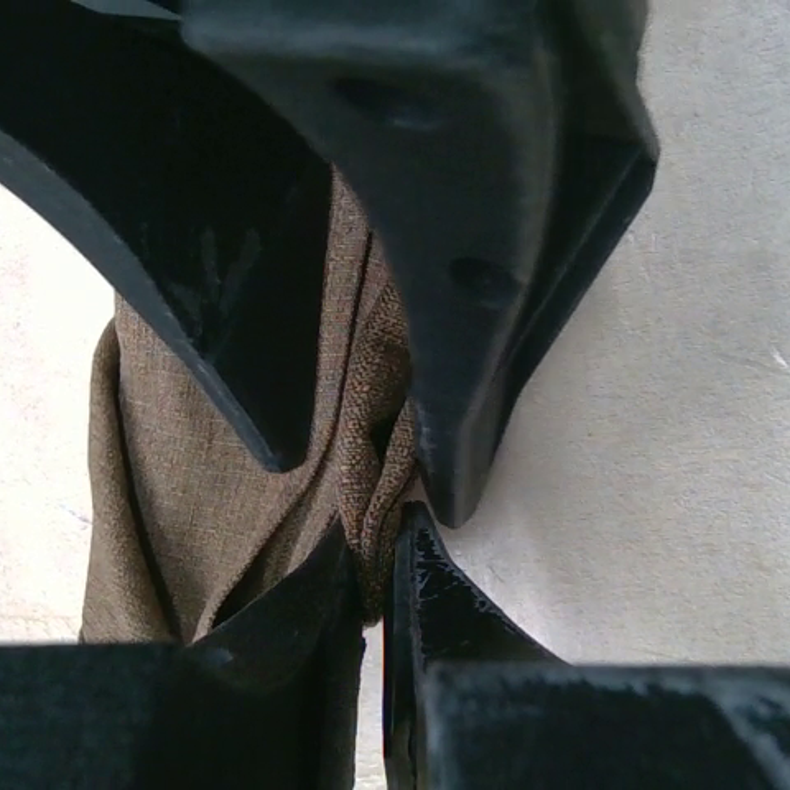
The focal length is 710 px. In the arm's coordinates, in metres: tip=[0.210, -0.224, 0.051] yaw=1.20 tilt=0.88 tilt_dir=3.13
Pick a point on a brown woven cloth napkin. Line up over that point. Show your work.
Brown woven cloth napkin: pixel (208, 525)
Spot straight below the gripper: (456, 493)
Error right in the image ≈ -0.065 m
Error up in the image ≈ -0.010 m
Image right, in the arm's axes = (cos(yaw), sin(yaw)) = (cos(1.20), sin(1.20)) = (0.362, 0.932)
Image up, in the arm's axes = (-sin(yaw), cos(yaw)) = (-0.932, 0.362)
Move = error right · image right + error up · image up = -0.065 · (0.362, 0.932) + (-0.010) · (-0.932, 0.362) = (-0.014, -0.064) m
New position = tip + move = (0.210, -0.224) + (-0.014, -0.064) = (0.196, -0.288) m
Length of the move = √((-0.014)² + (-0.064)²) = 0.066 m
Lined up before moving (within 0.02 m)? 0.066 ≥ 0.02, so no
